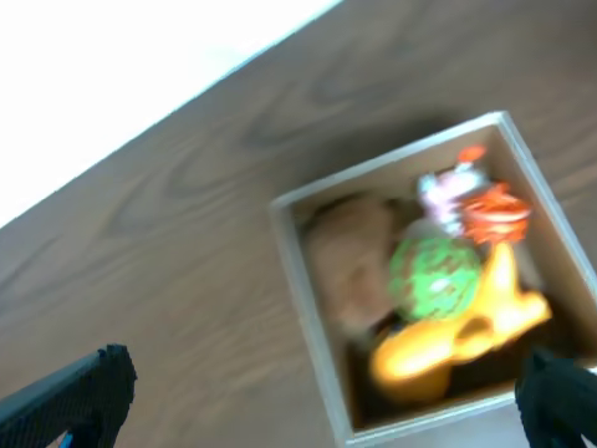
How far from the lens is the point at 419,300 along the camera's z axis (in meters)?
0.279

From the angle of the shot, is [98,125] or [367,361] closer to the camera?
[367,361]

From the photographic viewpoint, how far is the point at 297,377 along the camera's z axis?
1.264 ft

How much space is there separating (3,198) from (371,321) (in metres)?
0.491

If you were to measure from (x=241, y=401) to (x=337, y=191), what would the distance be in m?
0.227

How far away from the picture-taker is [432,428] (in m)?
0.337

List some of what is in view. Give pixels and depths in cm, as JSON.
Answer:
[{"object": "container", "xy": [389, 158], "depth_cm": 31.7}, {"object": "brown toy", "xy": [345, 254], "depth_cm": 31.3}, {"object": "yellow-orange toy", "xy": [463, 339], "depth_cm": 28.7}, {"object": "green ball-like toy", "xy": [437, 276], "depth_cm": 27.2}]

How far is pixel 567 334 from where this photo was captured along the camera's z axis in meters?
0.312

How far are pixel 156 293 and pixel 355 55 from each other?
0.354m

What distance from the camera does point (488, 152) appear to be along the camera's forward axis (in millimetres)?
331

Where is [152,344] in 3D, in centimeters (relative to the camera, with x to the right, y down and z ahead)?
(-15.8, 13.0, 44.3)

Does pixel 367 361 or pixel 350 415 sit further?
pixel 367 361

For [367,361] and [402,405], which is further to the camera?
[367,361]

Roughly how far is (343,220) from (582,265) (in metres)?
0.167

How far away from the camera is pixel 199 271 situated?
45.0 centimetres

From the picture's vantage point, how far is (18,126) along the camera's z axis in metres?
0.451

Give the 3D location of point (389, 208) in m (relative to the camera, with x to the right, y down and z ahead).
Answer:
(0.078, -0.013, 0.341)

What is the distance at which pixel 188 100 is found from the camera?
1.711 feet
